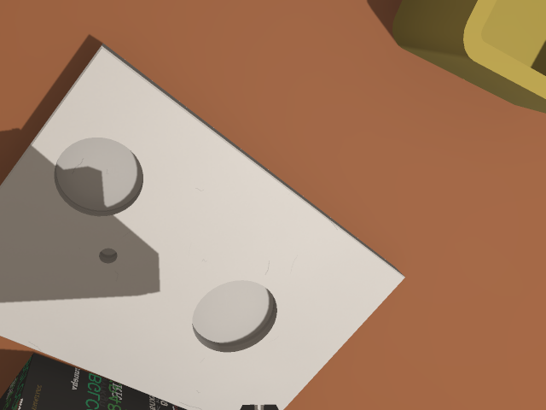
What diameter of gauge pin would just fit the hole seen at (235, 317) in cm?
approx. 3 centimeters

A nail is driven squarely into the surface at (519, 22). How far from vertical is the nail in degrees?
approx. 0°

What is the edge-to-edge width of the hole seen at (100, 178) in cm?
approx. 3 centimeters

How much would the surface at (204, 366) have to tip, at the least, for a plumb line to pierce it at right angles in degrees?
approx. 0°

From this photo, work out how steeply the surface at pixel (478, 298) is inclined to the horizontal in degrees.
approx. 0°

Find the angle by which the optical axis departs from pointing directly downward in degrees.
approx. 28°

